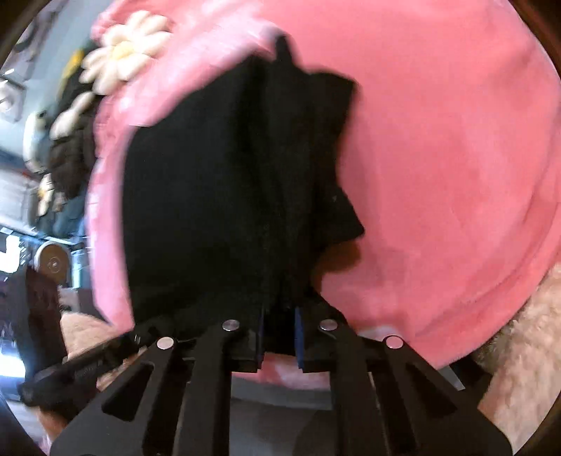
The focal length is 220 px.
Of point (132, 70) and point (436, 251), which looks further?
point (132, 70)

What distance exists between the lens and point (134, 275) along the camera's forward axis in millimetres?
168

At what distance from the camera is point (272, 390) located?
5.49 inches

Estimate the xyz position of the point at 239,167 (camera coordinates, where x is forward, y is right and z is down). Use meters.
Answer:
(0.134, -0.026, -0.039)

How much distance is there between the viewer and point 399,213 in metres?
0.130

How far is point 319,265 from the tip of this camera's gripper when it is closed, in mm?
32

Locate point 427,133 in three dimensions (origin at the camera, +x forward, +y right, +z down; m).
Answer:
(0.128, 0.114, -0.074)

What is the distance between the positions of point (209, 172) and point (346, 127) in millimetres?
111

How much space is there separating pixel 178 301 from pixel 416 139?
0.225 meters

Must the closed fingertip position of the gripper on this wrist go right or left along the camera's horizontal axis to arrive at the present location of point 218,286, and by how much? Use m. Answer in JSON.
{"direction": "left", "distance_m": 0.044}

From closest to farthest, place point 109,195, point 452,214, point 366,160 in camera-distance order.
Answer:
point 452,214 < point 366,160 < point 109,195

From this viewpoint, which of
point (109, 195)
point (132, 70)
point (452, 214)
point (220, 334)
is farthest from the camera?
point (132, 70)

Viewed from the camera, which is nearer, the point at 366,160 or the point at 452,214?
the point at 452,214

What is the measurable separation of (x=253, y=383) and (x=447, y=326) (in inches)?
6.16

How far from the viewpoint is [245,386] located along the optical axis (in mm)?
149

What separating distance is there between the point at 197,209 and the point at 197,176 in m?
0.025

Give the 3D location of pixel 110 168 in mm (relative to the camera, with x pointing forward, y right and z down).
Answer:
(469, -494, -175)

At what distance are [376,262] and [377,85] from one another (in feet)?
0.501

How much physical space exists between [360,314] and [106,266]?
44.8cm

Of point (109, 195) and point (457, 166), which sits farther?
point (109, 195)

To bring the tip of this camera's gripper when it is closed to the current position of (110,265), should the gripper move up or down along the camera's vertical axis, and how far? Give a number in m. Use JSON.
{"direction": "down", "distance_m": 0.033}

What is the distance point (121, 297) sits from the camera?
27.0 cm

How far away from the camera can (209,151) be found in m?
0.146

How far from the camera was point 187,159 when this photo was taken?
0.522 ft

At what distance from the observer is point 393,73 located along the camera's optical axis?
143mm

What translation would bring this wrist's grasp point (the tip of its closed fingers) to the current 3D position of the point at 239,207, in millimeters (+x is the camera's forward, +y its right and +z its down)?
(3, -26, -50)

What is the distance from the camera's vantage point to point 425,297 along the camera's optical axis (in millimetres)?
113
